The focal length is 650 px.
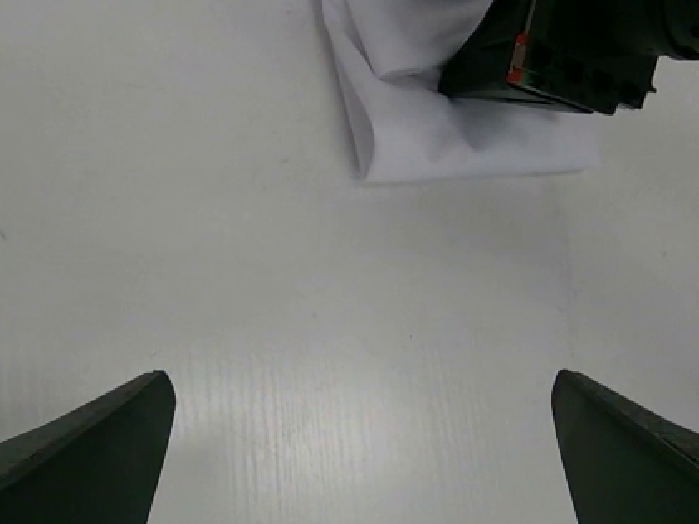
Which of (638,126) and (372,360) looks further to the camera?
(638,126)

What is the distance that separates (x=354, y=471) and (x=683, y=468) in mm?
232

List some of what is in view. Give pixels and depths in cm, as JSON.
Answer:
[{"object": "table", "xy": [80, 151], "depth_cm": 29.2}]

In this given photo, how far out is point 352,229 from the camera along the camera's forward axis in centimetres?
33.1

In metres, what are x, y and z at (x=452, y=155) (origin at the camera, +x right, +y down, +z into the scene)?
(0.055, -0.059, 0.359)

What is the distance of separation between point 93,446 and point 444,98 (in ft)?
0.987

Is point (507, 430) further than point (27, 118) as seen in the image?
Yes

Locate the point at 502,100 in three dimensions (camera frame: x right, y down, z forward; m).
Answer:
(0.081, -0.088, 0.355)

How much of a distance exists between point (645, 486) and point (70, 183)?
264 millimetres

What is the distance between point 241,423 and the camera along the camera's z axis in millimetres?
287

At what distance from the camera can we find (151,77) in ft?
1.024

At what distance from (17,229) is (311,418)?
152mm

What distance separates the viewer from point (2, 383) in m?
0.258

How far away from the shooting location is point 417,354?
0.328m

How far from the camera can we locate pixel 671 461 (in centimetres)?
8.8

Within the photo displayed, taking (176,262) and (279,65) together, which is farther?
(279,65)

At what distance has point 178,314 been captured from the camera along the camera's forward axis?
0.290 meters

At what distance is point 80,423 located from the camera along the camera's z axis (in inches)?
4.19
